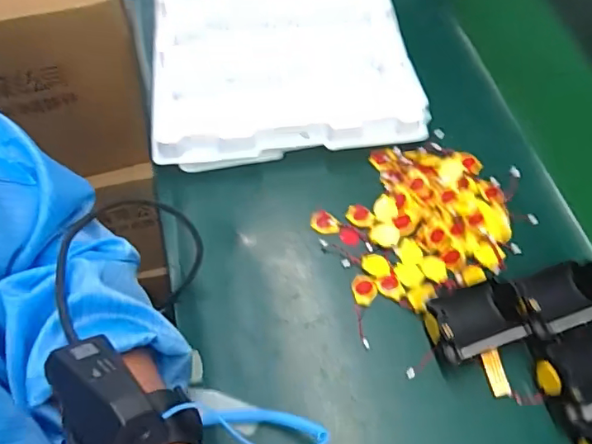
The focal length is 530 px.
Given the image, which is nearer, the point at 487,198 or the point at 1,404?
the point at 1,404

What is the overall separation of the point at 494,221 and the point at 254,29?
1.046ft

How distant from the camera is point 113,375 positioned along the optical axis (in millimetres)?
257

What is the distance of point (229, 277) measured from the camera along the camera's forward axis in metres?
0.46

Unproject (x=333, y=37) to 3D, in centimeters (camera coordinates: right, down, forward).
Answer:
(3.9, -19.4, 55.6)

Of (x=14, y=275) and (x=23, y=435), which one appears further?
(x=14, y=275)

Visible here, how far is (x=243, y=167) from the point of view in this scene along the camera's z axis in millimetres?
514

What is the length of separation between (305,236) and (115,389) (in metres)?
0.25

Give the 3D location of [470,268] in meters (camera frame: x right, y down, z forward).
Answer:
(0.147, 0.039, 0.439)

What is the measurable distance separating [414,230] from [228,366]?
0.19 meters

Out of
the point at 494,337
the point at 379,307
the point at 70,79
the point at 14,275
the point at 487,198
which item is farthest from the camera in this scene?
the point at 70,79

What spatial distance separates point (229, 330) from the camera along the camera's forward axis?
0.43 metres

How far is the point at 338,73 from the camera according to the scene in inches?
20.75

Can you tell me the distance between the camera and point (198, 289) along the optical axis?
1.511ft

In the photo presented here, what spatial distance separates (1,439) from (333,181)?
0.33 metres

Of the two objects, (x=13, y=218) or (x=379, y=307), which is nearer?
(x=13, y=218)

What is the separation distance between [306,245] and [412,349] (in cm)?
12.8

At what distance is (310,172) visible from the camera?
0.51 meters

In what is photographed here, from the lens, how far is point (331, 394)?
1.313ft

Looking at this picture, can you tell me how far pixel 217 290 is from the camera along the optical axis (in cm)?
45.9

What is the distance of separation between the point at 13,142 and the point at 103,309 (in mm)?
128

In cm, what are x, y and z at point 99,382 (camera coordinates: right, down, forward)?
(-9.1, 7.5, 25.2)

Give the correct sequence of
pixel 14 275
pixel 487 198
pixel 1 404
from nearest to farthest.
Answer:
pixel 1 404 → pixel 14 275 → pixel 487 198
